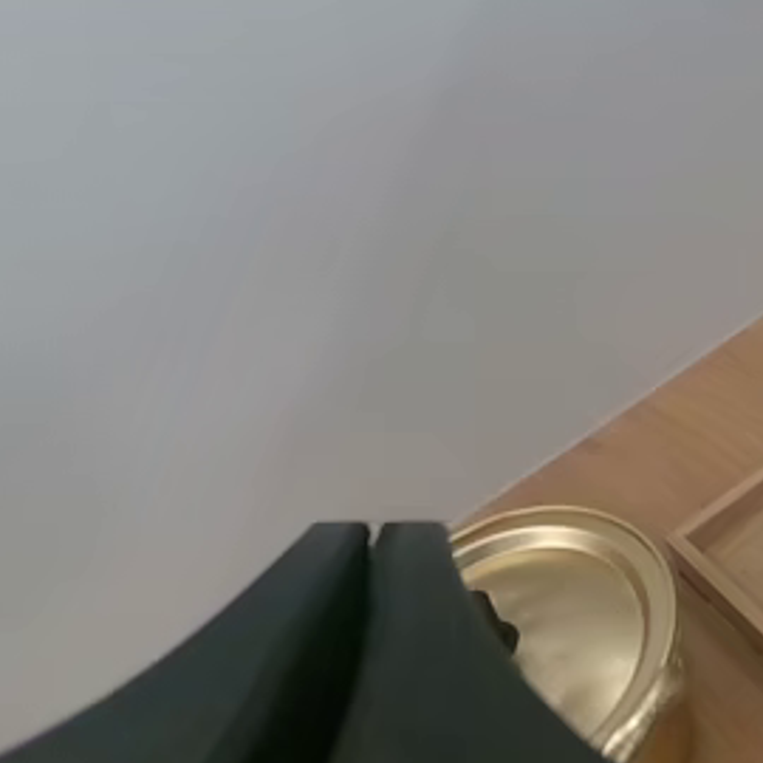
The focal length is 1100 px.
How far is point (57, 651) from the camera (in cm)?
61.1
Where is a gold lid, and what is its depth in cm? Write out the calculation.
Location: (583, 586)
Edges: (526, 509), (683, 761)
Size in the image = √((683 - 526)² + (761 - 509)²) = 297 px
Actual size ≈ 13.5 cm
Distance = focal length × actual size / size in the image = 1100 × 13.5 / 297 = 50.0 cm
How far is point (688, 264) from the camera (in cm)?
69.5
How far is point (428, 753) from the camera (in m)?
0.068
